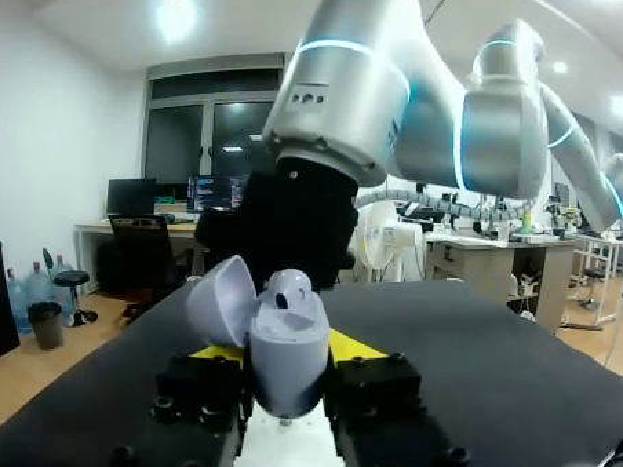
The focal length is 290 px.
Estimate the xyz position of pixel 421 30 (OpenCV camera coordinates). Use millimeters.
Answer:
(97, -169, 189)

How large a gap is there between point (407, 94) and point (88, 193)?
3090 millimetres

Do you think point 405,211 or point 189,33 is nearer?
point 405,211

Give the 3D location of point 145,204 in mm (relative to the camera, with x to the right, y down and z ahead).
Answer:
(-1612, -272, 2488)

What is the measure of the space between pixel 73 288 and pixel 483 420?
8.343ft

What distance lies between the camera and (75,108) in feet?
6.10

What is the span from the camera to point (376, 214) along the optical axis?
126.6cm

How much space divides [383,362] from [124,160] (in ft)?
11.67

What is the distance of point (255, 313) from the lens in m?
0.10

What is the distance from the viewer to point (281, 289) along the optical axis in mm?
100

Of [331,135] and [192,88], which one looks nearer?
[331,135]

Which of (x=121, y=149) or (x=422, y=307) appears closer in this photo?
(x=422, y=307)

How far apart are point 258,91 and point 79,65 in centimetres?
199.5

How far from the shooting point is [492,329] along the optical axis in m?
0.39

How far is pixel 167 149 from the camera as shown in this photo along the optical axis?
2.96 m

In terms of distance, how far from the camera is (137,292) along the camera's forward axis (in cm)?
253.0

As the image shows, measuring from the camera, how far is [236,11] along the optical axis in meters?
1.85

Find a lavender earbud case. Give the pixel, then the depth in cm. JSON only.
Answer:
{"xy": [288, 325], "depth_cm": 9.3}
